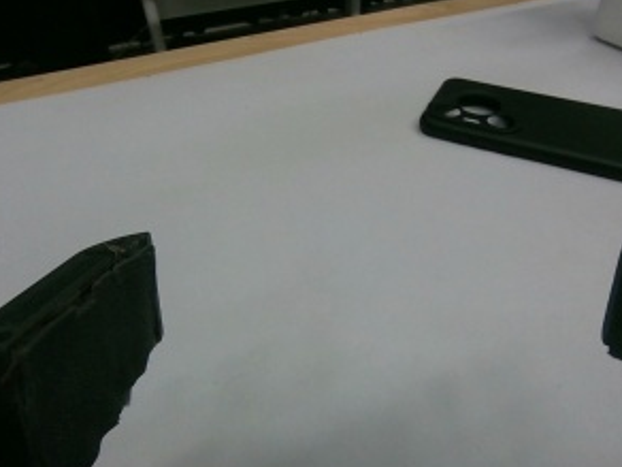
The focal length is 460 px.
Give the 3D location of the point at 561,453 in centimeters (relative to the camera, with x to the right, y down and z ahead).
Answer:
(8.7, 7.6, 15.4)

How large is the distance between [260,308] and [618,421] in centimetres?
14.6

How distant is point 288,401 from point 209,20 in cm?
212.2

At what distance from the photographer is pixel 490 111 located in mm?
308

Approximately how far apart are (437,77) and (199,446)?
31.9 centimetres

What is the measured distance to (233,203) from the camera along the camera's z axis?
259 millimetres

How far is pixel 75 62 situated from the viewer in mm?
1630

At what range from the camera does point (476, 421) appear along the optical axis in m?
0.164

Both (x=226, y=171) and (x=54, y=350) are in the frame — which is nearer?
(x=54, y=350)

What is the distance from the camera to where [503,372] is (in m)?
0.177

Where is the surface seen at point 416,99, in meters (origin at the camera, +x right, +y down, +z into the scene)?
(0.079, -0.101, 0.343)

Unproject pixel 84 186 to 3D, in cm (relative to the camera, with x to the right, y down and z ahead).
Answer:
(-13.1, -2.7, 27.6)

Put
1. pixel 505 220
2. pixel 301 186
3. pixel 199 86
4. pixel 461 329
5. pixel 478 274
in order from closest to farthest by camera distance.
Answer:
pixel 461 329, pixel 478 274, pixel 505 220, pixel 301 186, pixel 199 86

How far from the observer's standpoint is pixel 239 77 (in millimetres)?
376

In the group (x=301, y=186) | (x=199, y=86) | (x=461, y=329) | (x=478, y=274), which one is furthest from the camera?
(x=199, y=86)

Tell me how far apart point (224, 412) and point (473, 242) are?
14.3cm

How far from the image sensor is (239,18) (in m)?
2.056

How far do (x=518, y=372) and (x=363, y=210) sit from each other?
11.4cm

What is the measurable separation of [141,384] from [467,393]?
0.125 meters

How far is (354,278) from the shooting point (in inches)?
8.50

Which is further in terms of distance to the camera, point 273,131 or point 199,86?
point 199,86

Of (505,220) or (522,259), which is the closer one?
(522,259)

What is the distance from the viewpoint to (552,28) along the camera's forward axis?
0.442 metres
